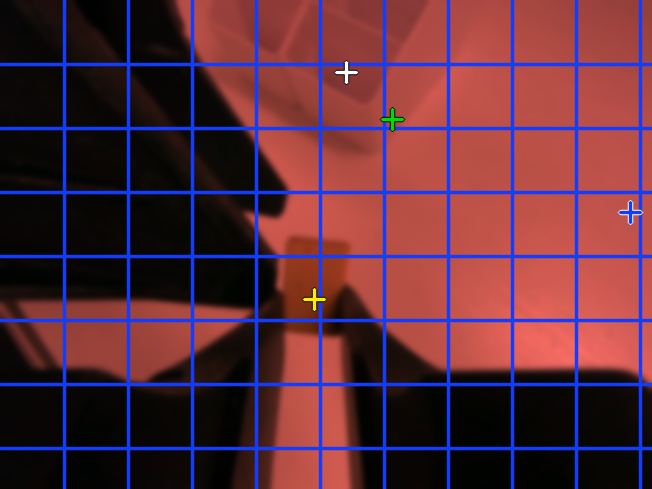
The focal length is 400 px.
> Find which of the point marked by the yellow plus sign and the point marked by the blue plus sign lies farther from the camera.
point marked by the blue plus sign
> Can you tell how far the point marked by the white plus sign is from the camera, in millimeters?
362
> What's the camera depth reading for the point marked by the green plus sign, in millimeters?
341
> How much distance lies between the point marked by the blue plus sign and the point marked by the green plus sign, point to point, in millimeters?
200
